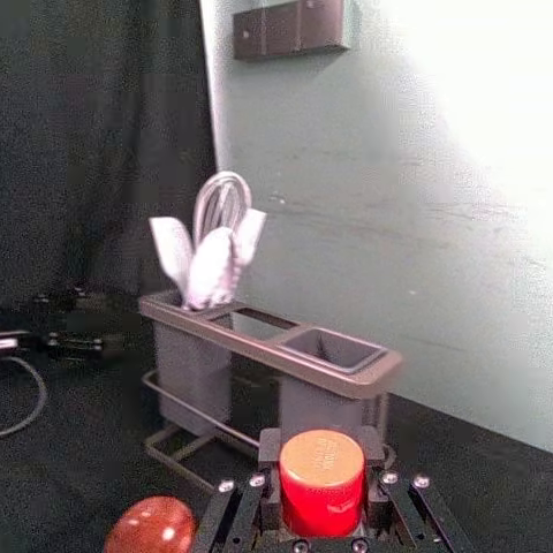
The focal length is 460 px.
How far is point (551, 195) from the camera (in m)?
0.67
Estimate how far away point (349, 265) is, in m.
0.93
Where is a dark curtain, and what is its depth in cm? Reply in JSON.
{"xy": [58, 138], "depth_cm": 82.8}
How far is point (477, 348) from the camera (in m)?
0.81
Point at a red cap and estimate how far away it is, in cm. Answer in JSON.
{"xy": [322, 482], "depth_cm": 12.7}
